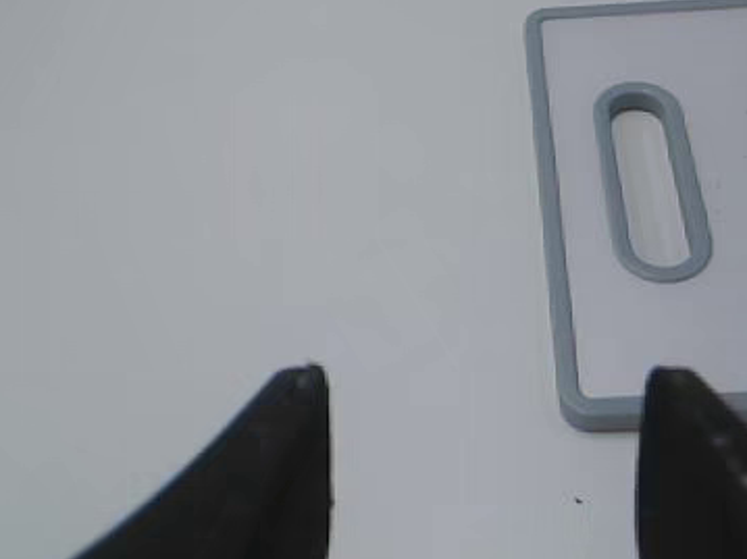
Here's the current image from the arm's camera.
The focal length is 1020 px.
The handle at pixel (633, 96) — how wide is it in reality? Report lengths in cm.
4.0cm
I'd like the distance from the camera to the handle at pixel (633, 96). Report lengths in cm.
47.7cm
